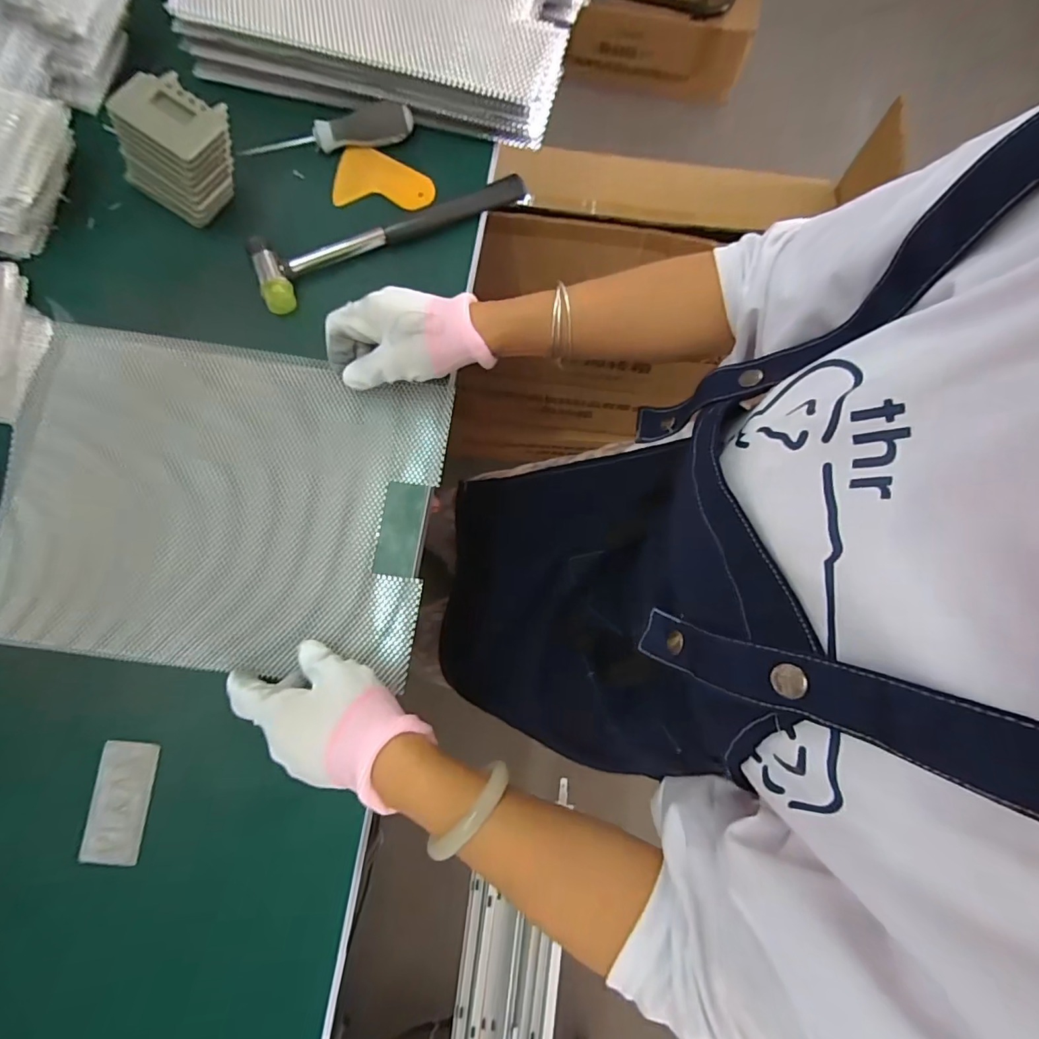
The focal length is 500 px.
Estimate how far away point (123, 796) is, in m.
0.351
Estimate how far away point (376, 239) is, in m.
0.426
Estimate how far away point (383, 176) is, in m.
0.455
